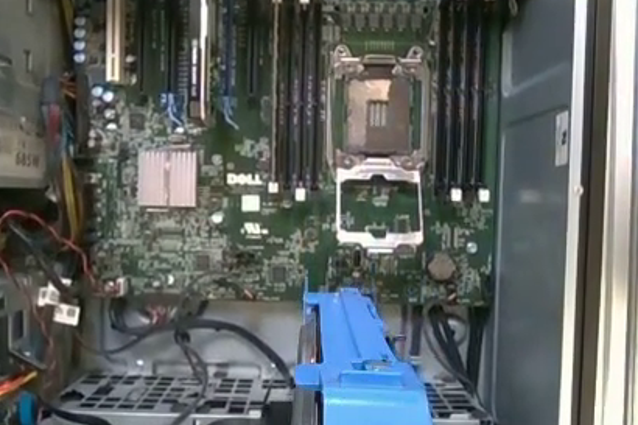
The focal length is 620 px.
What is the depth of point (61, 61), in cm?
45.9
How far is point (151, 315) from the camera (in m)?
0.48
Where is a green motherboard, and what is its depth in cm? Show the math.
Position in the image: (290, 77)
Opposite edges: (83, 96), (497, 105)
Apparent size = √((497 - 83)² + (105 - 96)²) = 414 px
Physical size ≈ 31.4 cm
Depth = focal length · physical size / apparent size = 620 · 31.4 / 414 = 47.0 cm
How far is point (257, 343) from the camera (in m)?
0.48
